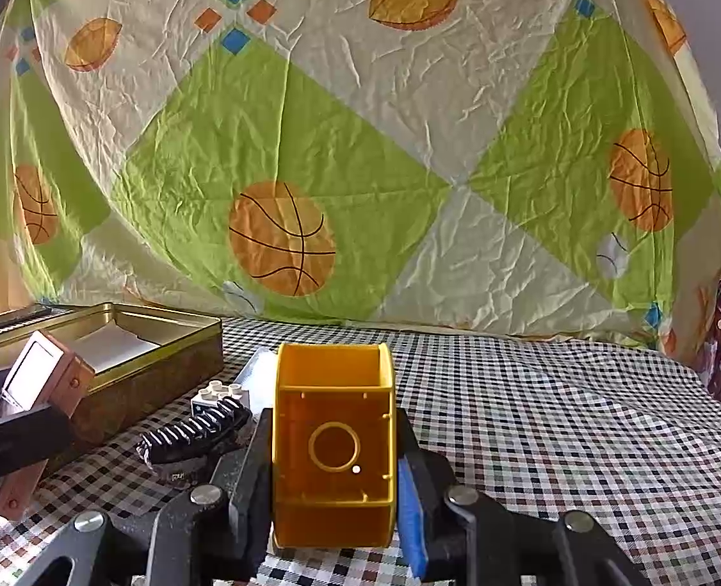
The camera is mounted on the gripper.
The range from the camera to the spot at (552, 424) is 0.30 m.
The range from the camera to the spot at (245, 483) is 0.08 m.
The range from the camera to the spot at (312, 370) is 0.11 m.
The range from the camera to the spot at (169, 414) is 0.28 m.
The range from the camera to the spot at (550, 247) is 0.50 m.
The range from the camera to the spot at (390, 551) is 0.17 m.
